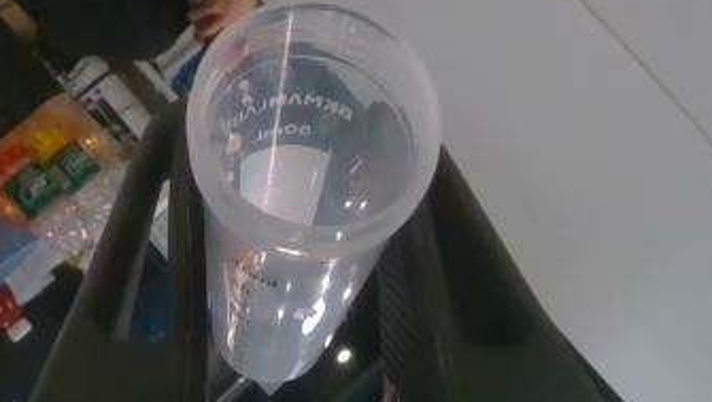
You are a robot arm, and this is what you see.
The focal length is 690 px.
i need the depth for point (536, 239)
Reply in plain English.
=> Point (536, 239) sits about 57.4 cm away.
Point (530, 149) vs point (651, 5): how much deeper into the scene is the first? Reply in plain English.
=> Point (530, 149) is 15.1 cm farther back.
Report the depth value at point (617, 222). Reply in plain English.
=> Maybe 51.3 cm.
